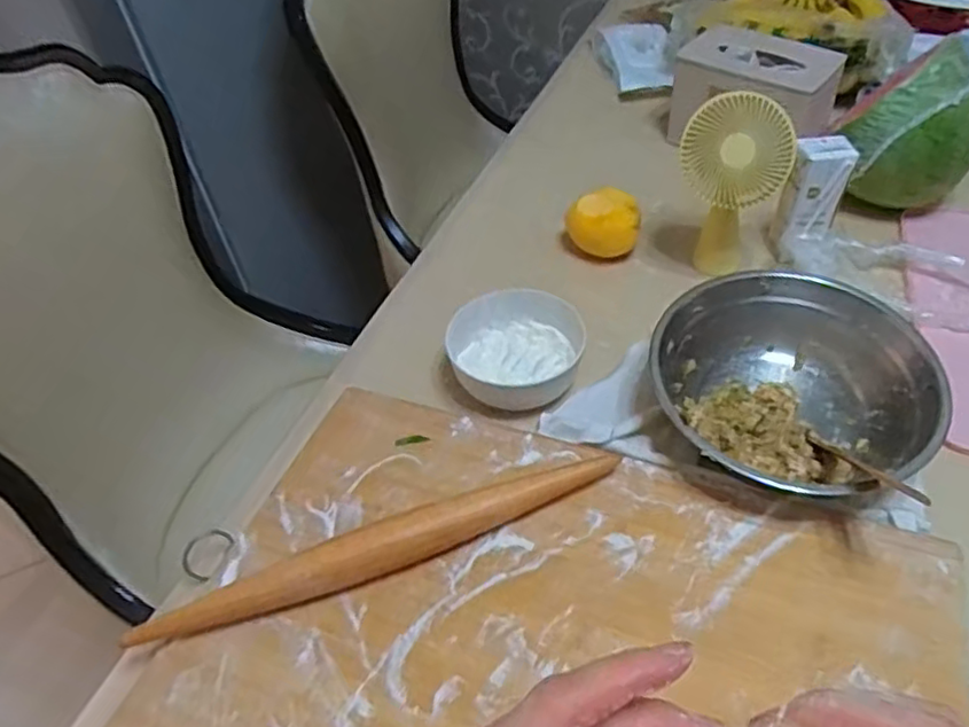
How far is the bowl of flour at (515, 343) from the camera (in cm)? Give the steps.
Edges: (443, 346), (585, 346)
Physical size ~ 11.7 cm
Apparent size = 585 - 443 = 142 px
Focal length ~ 710 px
Distance = focal length * physical size / apparent size = 710 * 11.7 / 142 = 58.5 cm
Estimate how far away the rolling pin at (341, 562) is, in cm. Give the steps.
Edges: (123, 644), (620, 457)
Physical size ~ 34.3 cm
Apparent size = sqrt((620 - 123)**2 + (644 - 457)**2) = 531 px
Distance = focal length * physical size / apparent size = 710 * 34.3 / 531 = 45.9 cm
